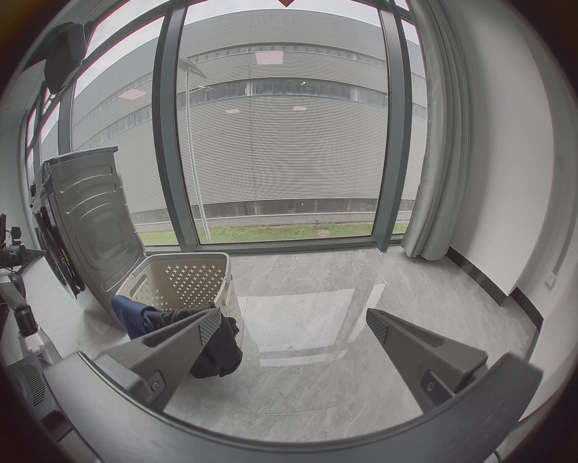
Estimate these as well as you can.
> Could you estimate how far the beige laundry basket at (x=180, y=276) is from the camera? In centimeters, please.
Roughly 54 centimeters
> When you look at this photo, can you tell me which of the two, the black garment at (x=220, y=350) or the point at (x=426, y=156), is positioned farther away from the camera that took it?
The point at (x=426, y=156)
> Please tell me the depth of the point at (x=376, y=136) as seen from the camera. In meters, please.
Roughly 0.88 meters
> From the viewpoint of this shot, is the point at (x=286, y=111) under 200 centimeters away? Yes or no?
Yes
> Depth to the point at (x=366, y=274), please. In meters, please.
Roughly 0.89 meters
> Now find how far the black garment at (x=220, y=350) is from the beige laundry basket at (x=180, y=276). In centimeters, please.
Roughly 37 centimeters
